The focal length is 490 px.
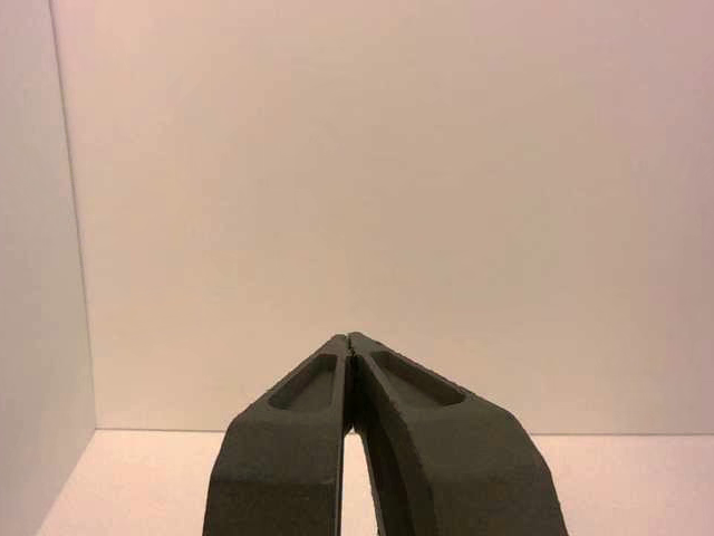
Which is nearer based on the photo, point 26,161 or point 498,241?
point 26,161

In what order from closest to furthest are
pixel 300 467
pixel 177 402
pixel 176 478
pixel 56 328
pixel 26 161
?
pixel 300 467 < pixel 26 161 < pixel 56 328 < pixel 176 478 < pixel 177 402

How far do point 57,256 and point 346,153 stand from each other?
0.357 m

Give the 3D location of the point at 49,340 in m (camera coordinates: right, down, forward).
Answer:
(-0.349, 0.082, 0.519)

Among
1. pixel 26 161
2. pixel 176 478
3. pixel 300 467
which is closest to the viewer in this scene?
pixel 300 467

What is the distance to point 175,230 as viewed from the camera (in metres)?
0.577

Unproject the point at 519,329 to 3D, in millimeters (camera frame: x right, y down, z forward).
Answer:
(216, 83, 669)

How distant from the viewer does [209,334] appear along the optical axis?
62.4 centimetres

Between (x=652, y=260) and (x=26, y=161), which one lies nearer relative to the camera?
(x=26, y=161)

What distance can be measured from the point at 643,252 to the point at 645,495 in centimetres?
30.9

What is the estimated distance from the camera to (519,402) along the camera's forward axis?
70.7 centimetres

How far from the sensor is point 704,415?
748 mm

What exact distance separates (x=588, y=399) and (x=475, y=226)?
32.0 cm

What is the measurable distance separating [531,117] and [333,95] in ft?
0.762

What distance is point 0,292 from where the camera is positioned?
1.423 feet

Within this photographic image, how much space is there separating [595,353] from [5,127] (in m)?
0.757

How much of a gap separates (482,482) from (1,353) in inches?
20.31

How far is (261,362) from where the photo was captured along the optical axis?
644 mm

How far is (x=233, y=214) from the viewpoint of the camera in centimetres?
57.8

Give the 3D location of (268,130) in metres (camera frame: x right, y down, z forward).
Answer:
(-0.103, -0.159, 0.552)

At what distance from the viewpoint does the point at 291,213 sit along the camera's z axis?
1.915ft

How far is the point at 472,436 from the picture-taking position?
3.08 inches

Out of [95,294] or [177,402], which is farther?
[177,402]
